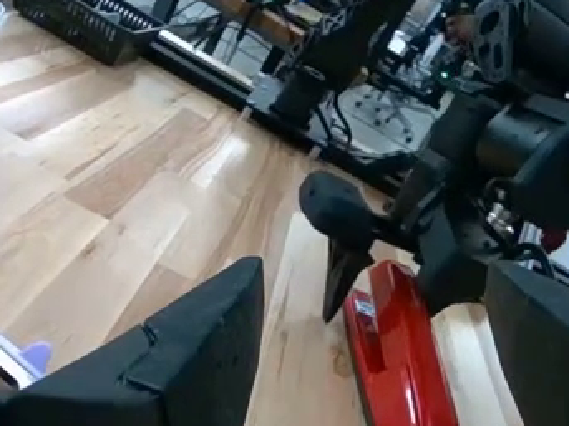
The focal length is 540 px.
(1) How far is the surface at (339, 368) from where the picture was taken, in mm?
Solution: 398 mm.
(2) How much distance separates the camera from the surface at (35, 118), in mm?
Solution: 474 mm.
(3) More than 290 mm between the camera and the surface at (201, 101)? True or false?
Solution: True.
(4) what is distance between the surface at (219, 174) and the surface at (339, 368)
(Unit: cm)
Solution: 25.3 cm.
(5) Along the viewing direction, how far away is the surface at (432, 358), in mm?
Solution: 364 mm.
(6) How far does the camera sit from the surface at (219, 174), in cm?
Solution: 56.6 cm.
